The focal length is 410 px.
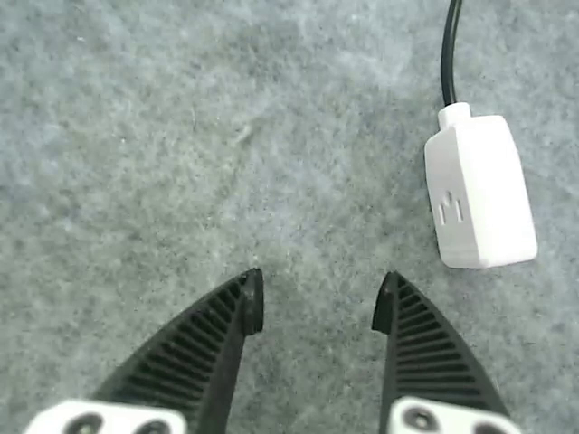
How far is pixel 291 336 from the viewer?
137mm

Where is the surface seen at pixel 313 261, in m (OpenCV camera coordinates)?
(0.005, 0.015, 0.141)

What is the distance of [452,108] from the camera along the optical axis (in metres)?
0.144

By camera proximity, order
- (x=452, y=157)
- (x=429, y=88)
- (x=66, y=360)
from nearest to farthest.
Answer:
(x=66, y=360), (x=452, y=157), (x=429, y=88)

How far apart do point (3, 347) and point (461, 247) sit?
143 millimetres

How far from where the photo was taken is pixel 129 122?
127 mm

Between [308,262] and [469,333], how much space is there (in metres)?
0.071

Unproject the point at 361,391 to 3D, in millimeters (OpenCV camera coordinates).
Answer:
(22, 60, 143)

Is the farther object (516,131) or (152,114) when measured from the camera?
(516,131)

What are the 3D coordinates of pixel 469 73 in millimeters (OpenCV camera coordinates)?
(70, -59, 167)

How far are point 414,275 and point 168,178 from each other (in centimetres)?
9.4

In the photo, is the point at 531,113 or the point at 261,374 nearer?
the point at 261,374

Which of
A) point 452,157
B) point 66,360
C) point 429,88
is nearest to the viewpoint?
point 66,360

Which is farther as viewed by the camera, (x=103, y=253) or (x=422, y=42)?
(x=422, y=42)

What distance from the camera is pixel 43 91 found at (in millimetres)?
121

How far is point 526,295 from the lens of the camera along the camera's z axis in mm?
166

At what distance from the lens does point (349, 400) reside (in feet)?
0.463

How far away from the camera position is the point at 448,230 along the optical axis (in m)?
0.146

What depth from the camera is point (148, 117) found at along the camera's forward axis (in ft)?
0.422

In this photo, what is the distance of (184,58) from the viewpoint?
0.437ft

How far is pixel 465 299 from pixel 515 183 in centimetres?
4.9

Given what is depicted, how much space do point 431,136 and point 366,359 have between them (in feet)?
0.275

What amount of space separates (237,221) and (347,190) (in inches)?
1.64
